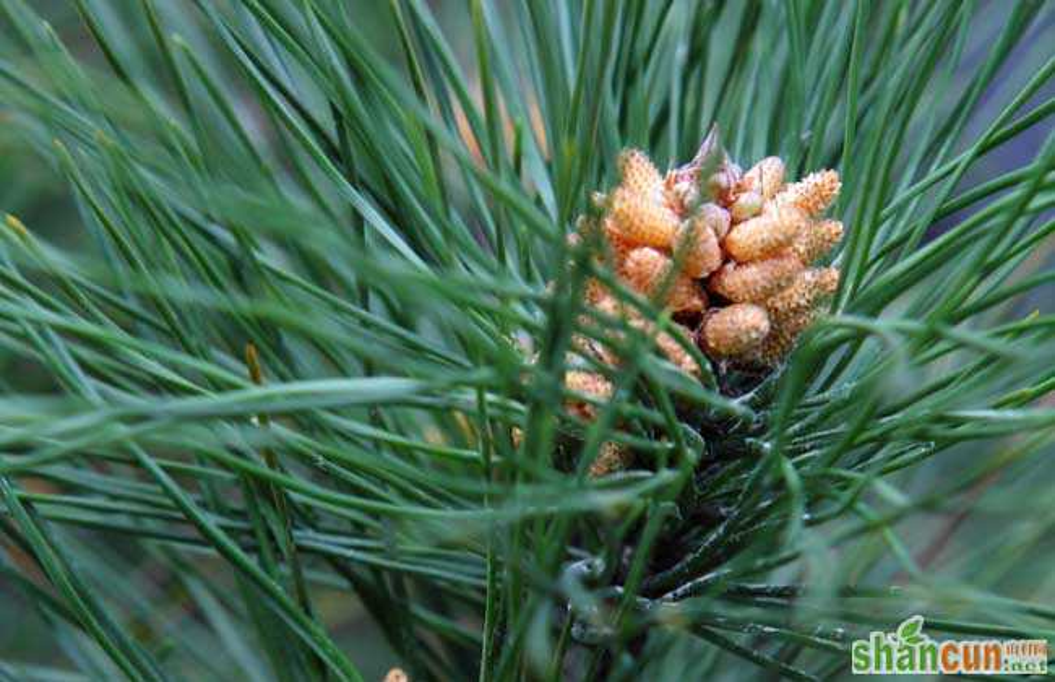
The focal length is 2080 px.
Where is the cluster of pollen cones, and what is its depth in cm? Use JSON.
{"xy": [711, 260], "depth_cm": 25.0}
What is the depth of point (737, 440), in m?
0.26
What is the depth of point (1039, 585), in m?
0.31
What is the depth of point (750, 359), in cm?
25.6
